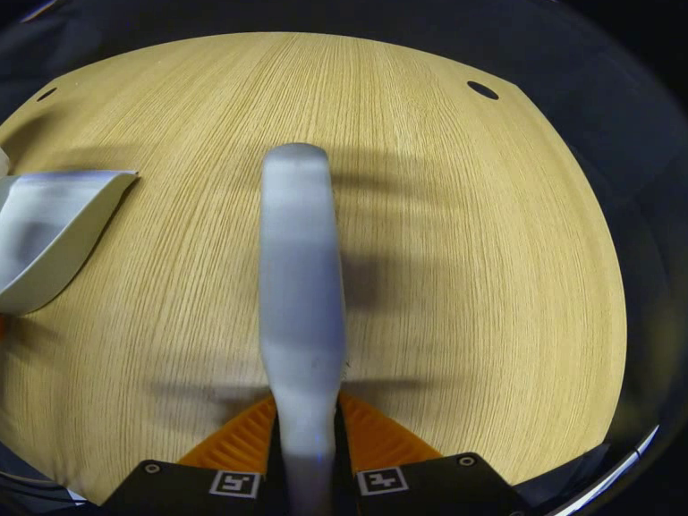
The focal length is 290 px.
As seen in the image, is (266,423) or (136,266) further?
(136,266)

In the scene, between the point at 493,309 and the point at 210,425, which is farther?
the point at 493,309

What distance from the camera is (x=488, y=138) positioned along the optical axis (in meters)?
0.29

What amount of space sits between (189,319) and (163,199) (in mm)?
111

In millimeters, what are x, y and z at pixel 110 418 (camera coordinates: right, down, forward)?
(-157, 127, 117)

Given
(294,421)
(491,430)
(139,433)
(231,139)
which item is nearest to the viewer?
(294,421)

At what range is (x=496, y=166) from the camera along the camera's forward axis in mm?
266

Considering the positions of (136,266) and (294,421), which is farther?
(136,266)

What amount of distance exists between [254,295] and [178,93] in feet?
0.98

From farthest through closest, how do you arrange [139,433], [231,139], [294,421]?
1. [231,139]
2. [139,433]
3. [294,421]

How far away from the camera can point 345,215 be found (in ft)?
0.68

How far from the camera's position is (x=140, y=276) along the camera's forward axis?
0.530 ft

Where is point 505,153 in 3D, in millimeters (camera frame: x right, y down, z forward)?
(196, -141, 281)

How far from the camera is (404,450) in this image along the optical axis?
8.1cm

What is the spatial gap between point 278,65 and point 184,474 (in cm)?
43.8

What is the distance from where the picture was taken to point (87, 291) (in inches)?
5.82

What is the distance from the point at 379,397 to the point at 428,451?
0.08 meters

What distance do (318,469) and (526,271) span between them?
0.23 meters

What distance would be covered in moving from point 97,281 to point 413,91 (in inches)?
15.89

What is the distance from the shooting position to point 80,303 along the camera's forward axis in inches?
5.63

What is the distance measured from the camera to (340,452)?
8.4 cm

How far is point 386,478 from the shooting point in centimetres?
6.0

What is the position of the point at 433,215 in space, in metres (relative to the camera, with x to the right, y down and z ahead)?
(0.073, -0.039, 0.221)
